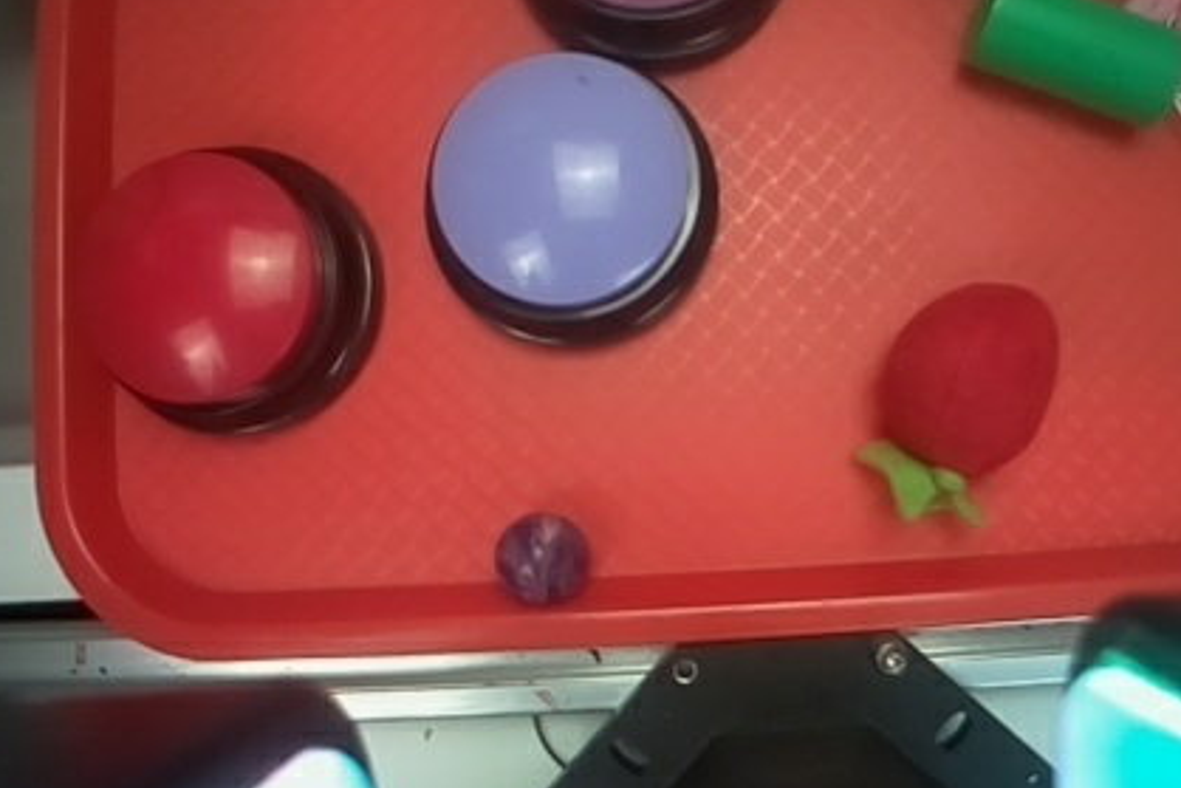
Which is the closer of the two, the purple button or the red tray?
the purple button

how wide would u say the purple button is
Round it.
approximately 0.08 m

